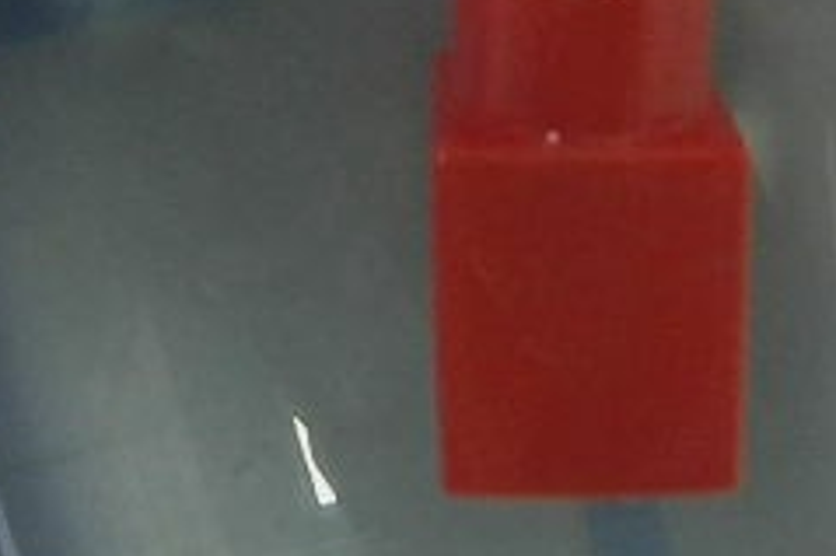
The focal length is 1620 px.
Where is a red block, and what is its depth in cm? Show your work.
Position in the image: (596, 243)
Opposite edges: (431, 194), (753, 194)
Apparent size = 753 - 431 = 322 px
Physical size: about 3.1 cm
Depth = focal length * physical size / apparent size = 1620 * 3.1 / 322 = 15.6 cm
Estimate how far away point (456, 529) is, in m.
0.210
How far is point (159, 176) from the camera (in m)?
0.194
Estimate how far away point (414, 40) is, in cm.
19.0
